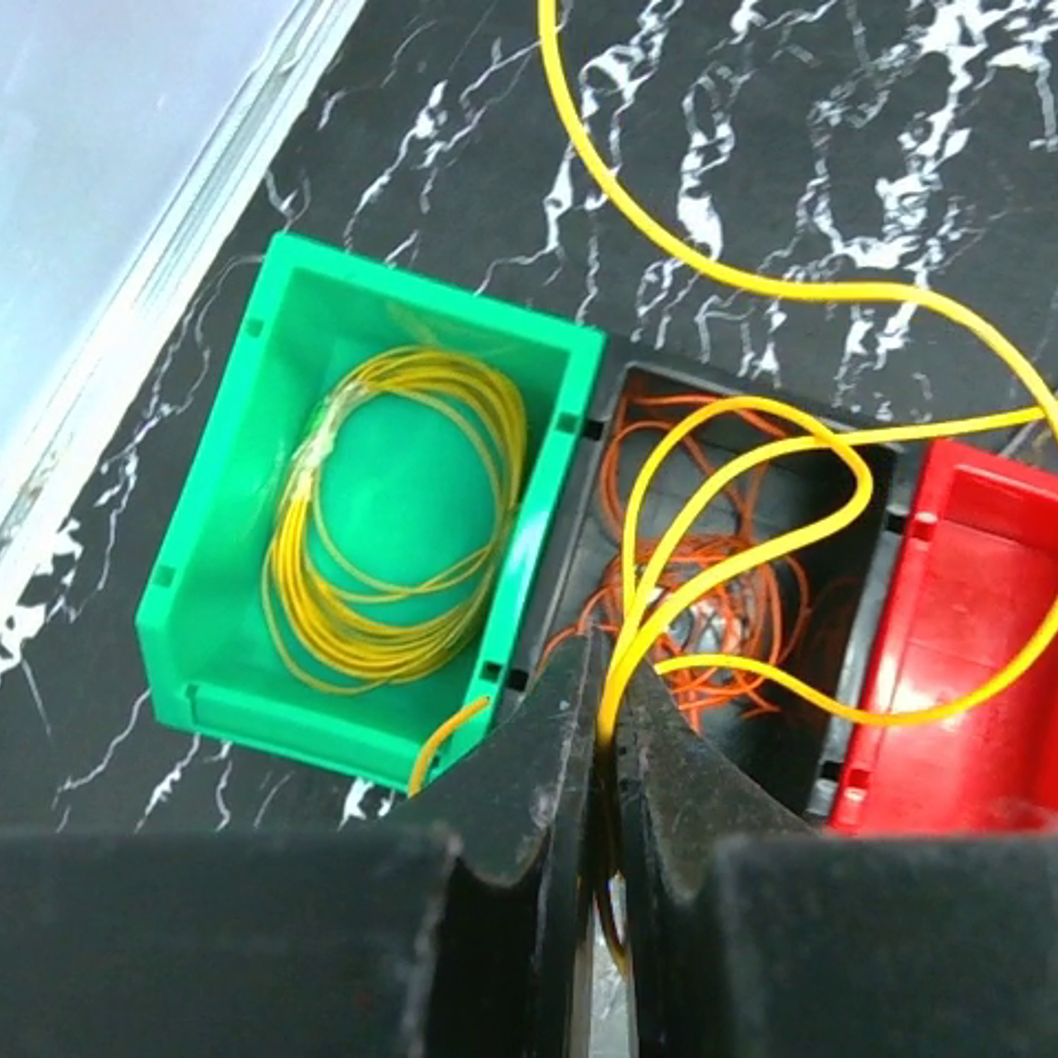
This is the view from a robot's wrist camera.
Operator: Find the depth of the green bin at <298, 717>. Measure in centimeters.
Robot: Roughly 34.7 cm from the viewpoint.
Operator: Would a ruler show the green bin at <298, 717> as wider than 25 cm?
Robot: no
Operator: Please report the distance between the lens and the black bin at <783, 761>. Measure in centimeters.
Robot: 36.5 cm.
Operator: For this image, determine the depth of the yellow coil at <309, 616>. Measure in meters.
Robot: 0.380 m or so.
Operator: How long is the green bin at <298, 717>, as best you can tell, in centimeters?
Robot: 18.1 cm.
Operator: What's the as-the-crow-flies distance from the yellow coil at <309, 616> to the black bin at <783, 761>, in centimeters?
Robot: approx 19.5 cm
